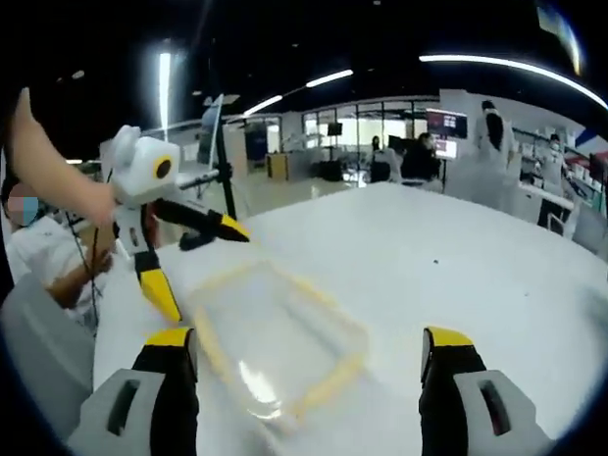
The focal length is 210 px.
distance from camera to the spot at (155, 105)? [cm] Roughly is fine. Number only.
321
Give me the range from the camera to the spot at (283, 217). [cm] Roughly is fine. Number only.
62
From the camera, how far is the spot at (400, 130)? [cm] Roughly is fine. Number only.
421
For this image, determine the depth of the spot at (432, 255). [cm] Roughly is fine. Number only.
36
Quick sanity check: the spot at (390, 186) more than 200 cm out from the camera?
no
